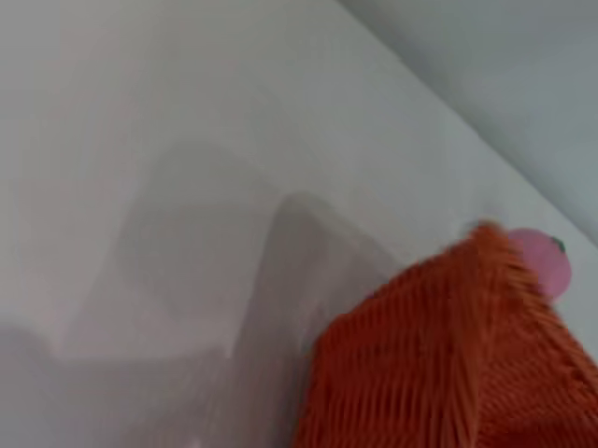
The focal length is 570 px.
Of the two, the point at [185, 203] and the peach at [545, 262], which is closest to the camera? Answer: It's the point at [185, 203].
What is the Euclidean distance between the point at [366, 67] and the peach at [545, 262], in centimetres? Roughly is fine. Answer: Just about 18 centimetres.
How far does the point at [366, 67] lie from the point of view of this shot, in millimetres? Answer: 391 millimetres or so.
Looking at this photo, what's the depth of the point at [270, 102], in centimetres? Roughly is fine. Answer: Looks like 31 centimetres.
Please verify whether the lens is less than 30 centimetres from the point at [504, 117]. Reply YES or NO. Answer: NO
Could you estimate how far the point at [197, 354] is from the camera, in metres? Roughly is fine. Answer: Roughly 0.24 metres from the viewpoint.
